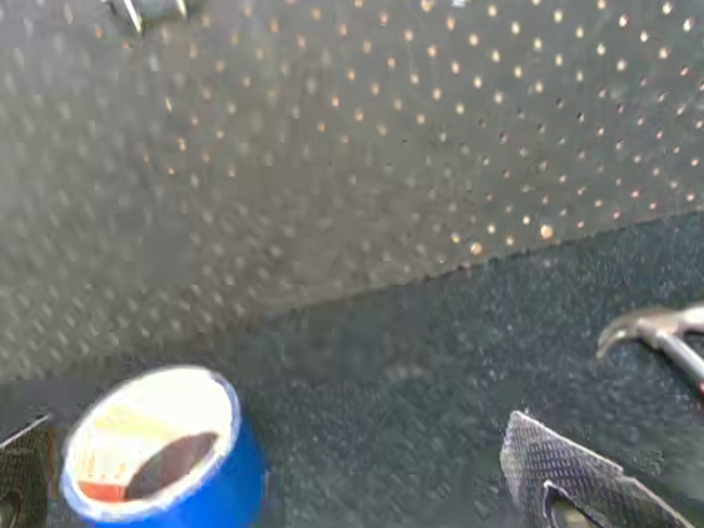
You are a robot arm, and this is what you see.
Suppose a toss meant for the blue tape roll located at (211, 506) hit the hammer located at (658, 325) instead. Did it go wide to the left or right of the target, as seen by the camera? Answer: right
If your gaze crosses the photo side to side and lands on the hammer located at (658, 325) earlier than the blue tape roll located at (211, 506), which edge is it heading toward, right or left? Answer: left
Which way, right or left, should the perforated pegboard located at (128, 190) be pushed, as seen from the camera, to bring it to the middle of the picture? Answer: right
To get the perforated pegboard located at (128, 190) out of the picture by the shortest sideways route, do I slide it right or left? Answer: left
